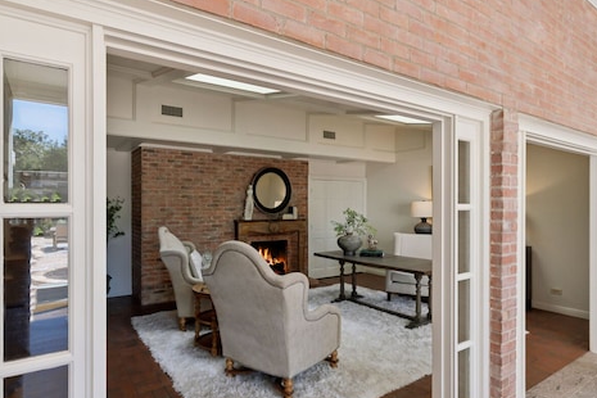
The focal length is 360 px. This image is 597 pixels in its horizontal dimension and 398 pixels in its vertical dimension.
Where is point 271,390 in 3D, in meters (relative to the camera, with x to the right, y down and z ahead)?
(-0.21, 1.47, 2.66)

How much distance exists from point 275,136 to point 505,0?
3.46 metres

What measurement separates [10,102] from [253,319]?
211 centimetres

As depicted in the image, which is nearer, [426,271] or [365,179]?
[426,271]

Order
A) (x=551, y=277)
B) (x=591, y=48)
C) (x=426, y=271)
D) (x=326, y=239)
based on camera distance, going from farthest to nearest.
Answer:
(x=326, y=239) → (x=551, y=277) → (x=426, y=271) → (x=591, y=48)

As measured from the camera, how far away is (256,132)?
202 inches

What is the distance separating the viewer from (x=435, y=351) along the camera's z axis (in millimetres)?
2104

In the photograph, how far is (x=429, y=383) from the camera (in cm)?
291

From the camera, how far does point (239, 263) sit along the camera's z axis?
2.54 meters

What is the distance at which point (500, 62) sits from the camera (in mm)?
2219

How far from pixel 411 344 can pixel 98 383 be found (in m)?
3.31

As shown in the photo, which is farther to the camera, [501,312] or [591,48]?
[591,48]

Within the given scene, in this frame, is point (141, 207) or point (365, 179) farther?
point (365, 179)

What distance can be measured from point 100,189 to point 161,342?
307 cm

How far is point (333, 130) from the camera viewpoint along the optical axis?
243 inches

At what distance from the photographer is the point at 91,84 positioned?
99 cm

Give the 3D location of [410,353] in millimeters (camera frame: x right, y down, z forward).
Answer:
(1054, 1482, 3432)

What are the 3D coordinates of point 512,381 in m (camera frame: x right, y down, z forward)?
(1.32, 1.14, 2.27)

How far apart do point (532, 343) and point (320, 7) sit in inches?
162

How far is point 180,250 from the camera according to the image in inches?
150

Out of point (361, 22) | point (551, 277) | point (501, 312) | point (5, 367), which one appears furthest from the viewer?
point (551, 277)

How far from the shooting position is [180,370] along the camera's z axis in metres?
2.93

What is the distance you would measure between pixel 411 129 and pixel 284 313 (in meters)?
5.66
